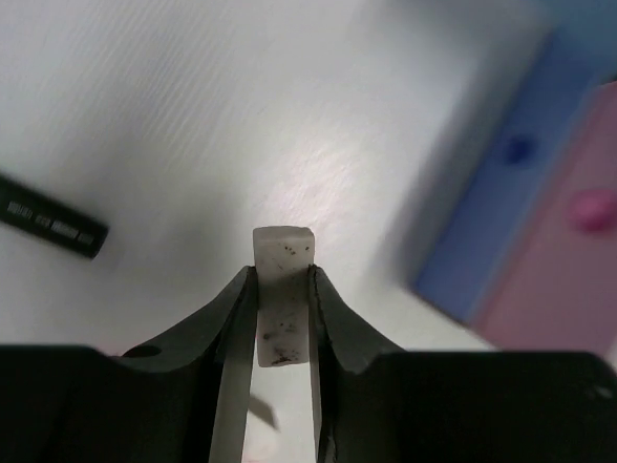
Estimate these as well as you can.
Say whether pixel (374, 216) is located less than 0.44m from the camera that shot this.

Yes

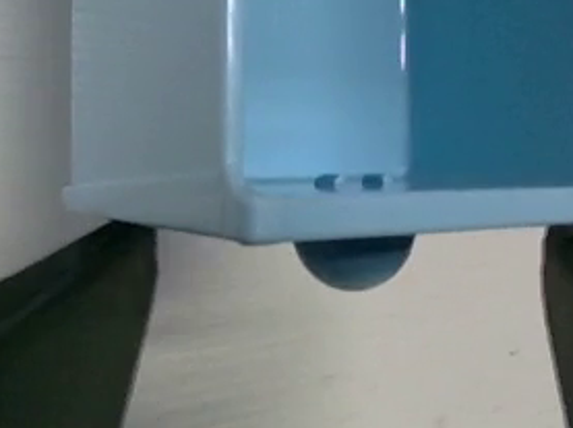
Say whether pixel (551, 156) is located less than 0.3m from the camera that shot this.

Yes

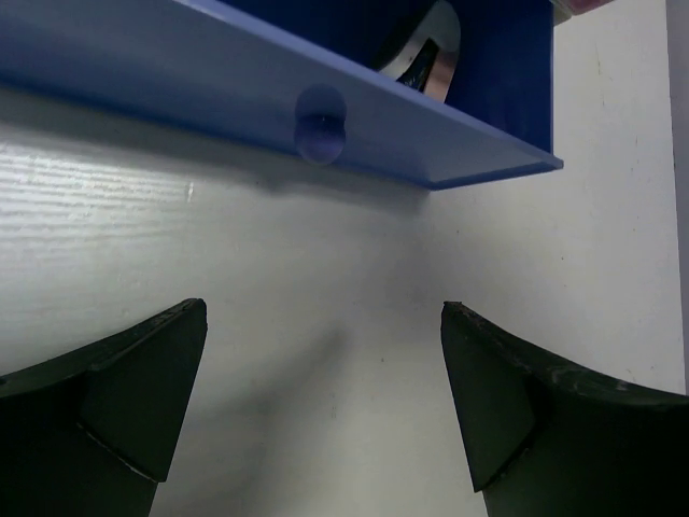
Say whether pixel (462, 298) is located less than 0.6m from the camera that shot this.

Yes

